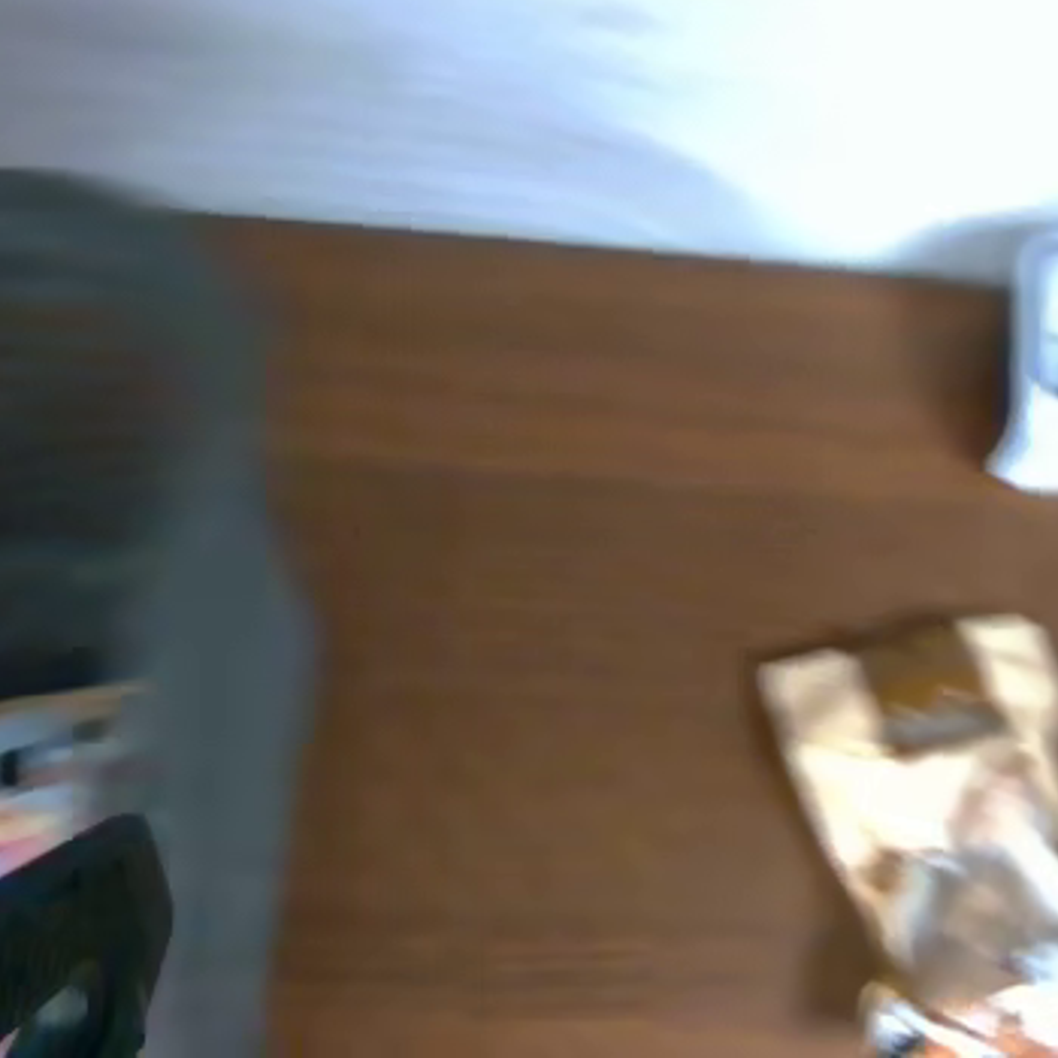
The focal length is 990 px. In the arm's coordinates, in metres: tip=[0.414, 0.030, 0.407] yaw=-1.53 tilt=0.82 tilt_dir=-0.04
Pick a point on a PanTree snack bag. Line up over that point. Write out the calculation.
PanTree snack bag: at (926, 711)
Where the gripper would land: (576, 881)
Offset right in the picture ≈ 0.177 m
Offset up in the picture ≈ 0.085 m
Picture right, in the arm's axes = (cos(yaw), sin(yaw)) = (cos(-1.53), sin(-1.53)) = (0.041, -0.999)
Picture up, in the arm's axes = (-sin(yaw), cos(yaw)) = (0.999, 0.041)
Move = offset right × picture right + offset up × picture up = 0.177 × (0.041, -0.999) + 0.085 × (0.999, 0.041) = (0.092, -0.173) m
New position = tip + move = (0.414, 0.030) + (0.092, -0.173) = (0.506, -0.143) m
Length of the move = √(0.092² + (-0.173)²) = 0.196 m
Lined up before moving (within 0.02 m)? 0.196 ≥ 0.02, so no
